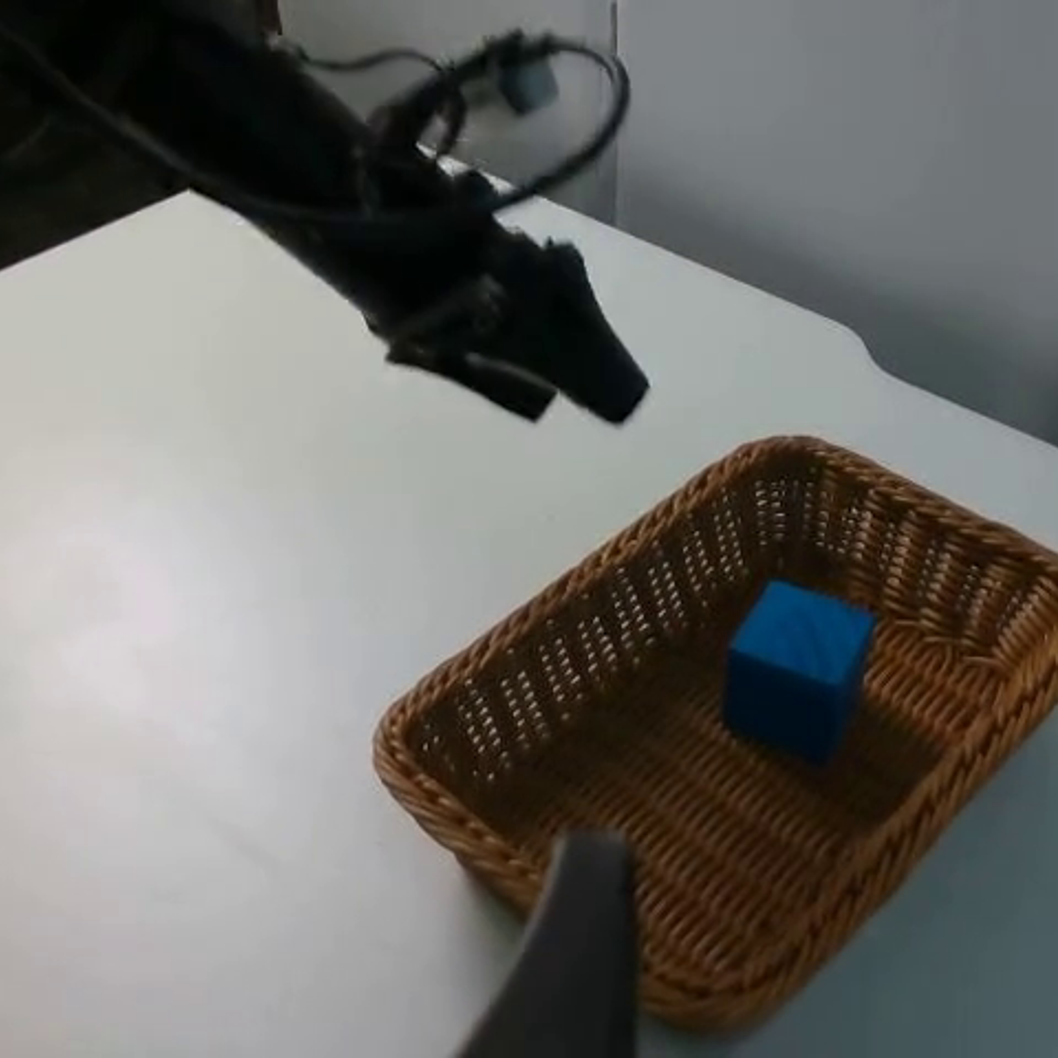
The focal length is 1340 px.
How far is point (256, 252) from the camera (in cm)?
95.8
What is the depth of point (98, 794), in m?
0.60
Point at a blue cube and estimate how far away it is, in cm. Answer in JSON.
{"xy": [796, 664], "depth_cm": 57.0}
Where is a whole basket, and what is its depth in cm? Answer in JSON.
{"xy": [627, 794], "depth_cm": 58.8}
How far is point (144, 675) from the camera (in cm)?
65.6
